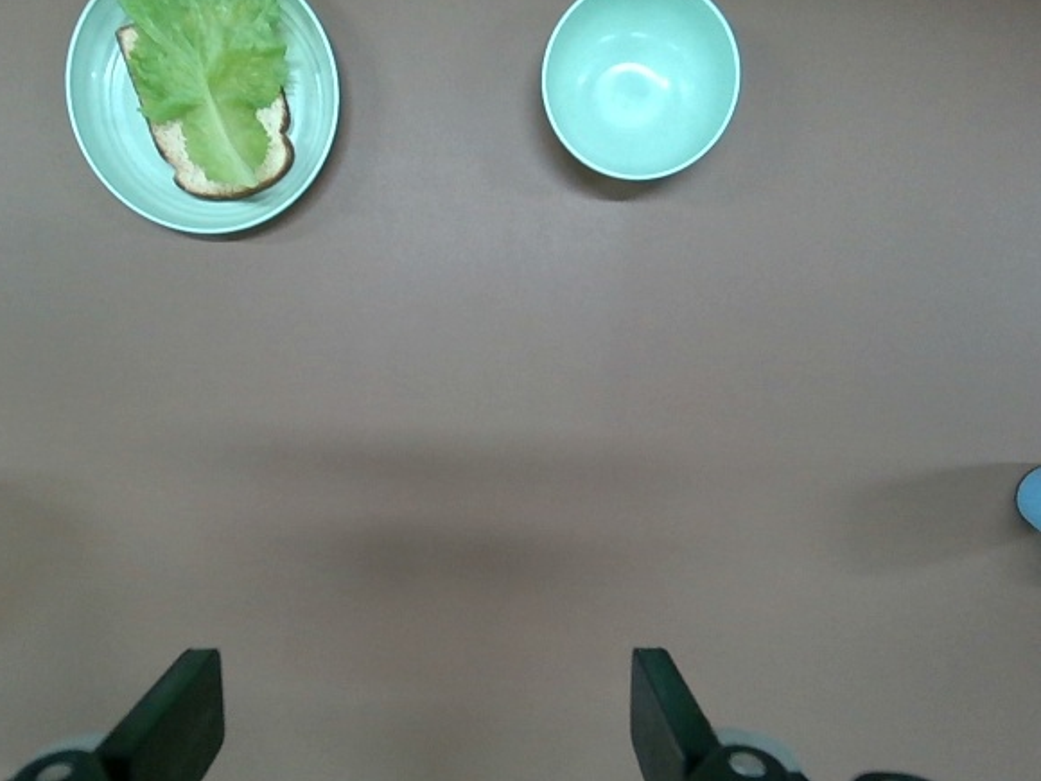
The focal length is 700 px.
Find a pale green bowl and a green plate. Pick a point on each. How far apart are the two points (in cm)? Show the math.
Pale green bowl: at (639, 65), depth ≈ 51.1 cm
Green plate: at (110, 128), depth ≈ 52.1 cm
Difference across the image ≈ 39.9 cm
Depth difference = 52.1 − 51.1 = 1.0 cm
Distance = √(difference across the image² + depth difference²) = √(39.9² + 1.0²) = 39.9 cm
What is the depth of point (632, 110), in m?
0.52
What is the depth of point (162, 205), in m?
0.53
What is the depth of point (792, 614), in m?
0.58
